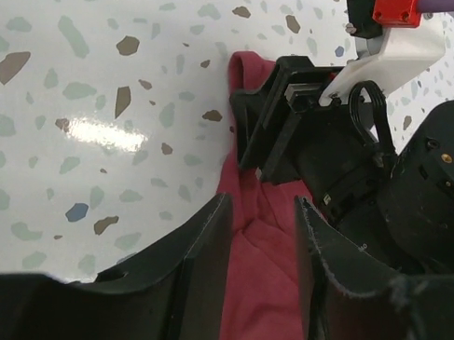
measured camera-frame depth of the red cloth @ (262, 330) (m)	0.351
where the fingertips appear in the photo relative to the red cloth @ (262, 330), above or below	above
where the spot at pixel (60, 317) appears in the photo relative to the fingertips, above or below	below
